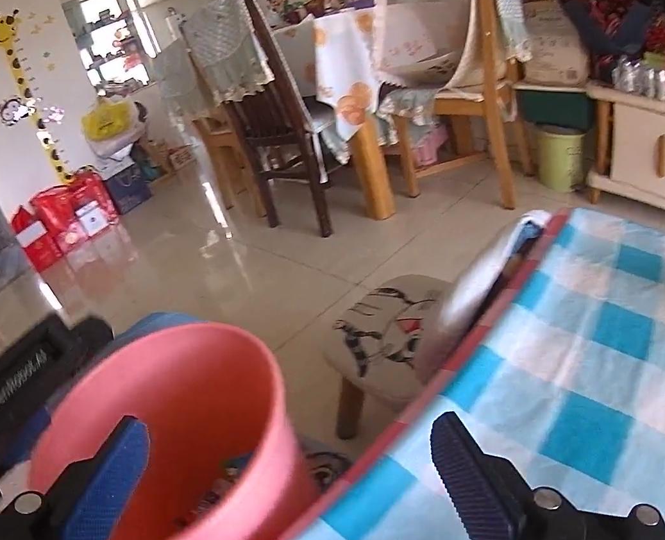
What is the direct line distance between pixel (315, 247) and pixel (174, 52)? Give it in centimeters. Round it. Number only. 104
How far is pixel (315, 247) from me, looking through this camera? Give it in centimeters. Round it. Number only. 144
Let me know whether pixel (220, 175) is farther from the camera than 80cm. yes
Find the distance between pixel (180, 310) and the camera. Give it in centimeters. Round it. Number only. 135
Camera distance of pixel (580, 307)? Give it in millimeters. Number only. 295
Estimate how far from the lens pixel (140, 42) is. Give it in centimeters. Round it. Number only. 324
